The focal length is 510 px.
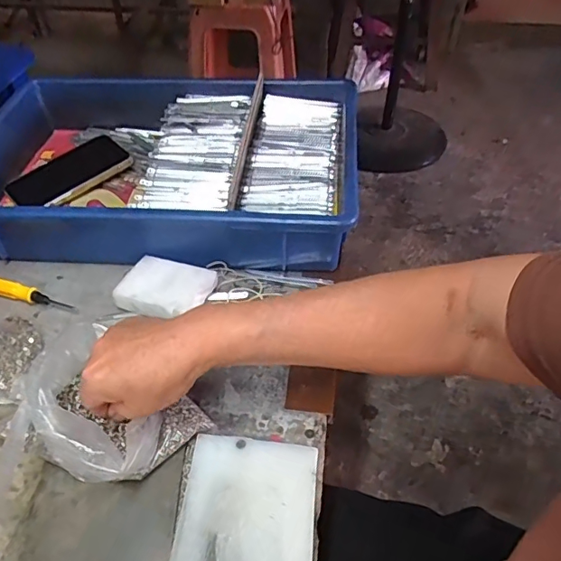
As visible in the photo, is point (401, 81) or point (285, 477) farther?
point (401, 81)

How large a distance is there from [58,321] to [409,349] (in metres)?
0.331

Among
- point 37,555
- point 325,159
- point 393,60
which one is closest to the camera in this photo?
point 37,555

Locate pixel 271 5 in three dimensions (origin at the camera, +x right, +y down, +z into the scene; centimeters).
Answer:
(-2.8, -77.9, 152.4)

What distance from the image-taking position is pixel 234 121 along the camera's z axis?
24.24 inches

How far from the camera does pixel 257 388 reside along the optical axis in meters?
0.420

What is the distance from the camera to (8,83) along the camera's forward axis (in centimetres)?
69.4

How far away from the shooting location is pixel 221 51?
5.950 feet

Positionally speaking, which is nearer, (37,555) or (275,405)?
(37,555)

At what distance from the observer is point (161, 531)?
0.334 meters

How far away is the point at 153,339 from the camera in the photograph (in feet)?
1.128

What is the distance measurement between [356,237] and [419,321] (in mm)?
1219

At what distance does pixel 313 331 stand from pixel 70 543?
223 mm

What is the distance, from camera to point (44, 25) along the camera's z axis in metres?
2.307

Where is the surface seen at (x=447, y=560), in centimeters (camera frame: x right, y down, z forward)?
(13.7, 22.9, 40.0)

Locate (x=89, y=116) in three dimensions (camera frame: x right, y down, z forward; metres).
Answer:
(-0.254, -0.217, 0.687)

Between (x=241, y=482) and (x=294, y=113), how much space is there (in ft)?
1.467

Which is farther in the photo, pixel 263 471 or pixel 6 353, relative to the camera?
pixel 6 353

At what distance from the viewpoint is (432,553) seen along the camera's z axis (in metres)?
0.405

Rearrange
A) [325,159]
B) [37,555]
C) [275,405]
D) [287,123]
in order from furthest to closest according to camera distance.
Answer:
[287,123], [325,159], [275,405], [37,555]

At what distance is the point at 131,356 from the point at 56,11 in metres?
2.374

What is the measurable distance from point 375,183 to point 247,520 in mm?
1506

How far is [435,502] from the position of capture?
38.47 inches
